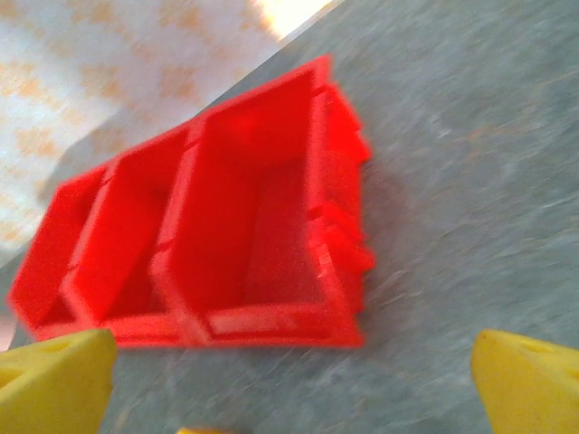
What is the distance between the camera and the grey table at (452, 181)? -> about 23.2 centimetres
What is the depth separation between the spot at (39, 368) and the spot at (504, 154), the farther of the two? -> about 15.2 centimetres
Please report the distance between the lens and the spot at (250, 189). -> about 31.7 centimetres
